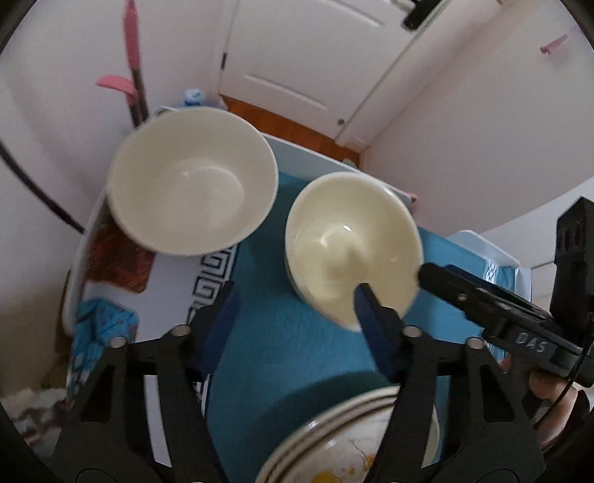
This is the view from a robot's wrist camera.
Input: Depth of the surface at (267, 117) from the viewer? Roughly is fine. Answer in a sentence.
Output: The surface at (267, 117) sits about 1.18 m away.
Input: What is the direct line distance between the surface at (239, 330) and the surface at (444, 196)? Roughly is fine. Tell me briefly.
Output: ~0.74 m
Input: How far is the surface at (476, 142) from where the picture was taken? Roughly is fine. Tell me briefly.
Output: Maybe 0.52 m.
Input: How far is the surface at (450, 112) from the surface at (476, 142)? Roughly is fine. Tell me briefly.
Output: About 0.25 m.
Input: Depth estimate for the surface at (239, 330), please. Roughly is fine. Tell me briefly.
Output: Depth: 0.15 m.
Input: Compare the depth of the surface at (444, 196) and the surface at (340, 79). Which is farther? Tell me briefly.
Output: The surface at (340, 79).
Input: the depth at the surface at (450, 112)? Roughly is fine. Answer in a sentence.
Output: I'd say 0.66 m.
Input: Please estimate how far the surface at (340, 79) lies from the surface at (426, 74). Roughly is fine. Answer in a sentence.
Output: That's roughly 0.45 m.
